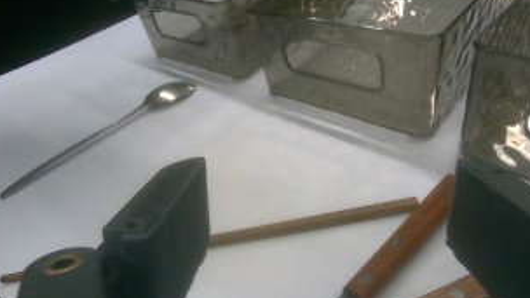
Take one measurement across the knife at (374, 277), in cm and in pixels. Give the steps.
Actual span ≈ 1.3 cm
Opposite edges: (362, 266), (383, 285)
Span in pixels = √((383 − 362)² + (285 − 266)²) = 28 px
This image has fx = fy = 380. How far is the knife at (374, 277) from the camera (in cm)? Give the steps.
Distance = focal length × actual span ÷ span in pixels = 380 × 1.3 ÷ 28 = 17.6 cm
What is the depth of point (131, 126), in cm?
33.8
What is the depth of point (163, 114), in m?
0.344
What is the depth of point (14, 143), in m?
0.347
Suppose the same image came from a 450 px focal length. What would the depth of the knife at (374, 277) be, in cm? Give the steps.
Distance = focal length × actual span ÷ span in pixels = 450 × 1.3 ÷ 28 = 20.9 cm
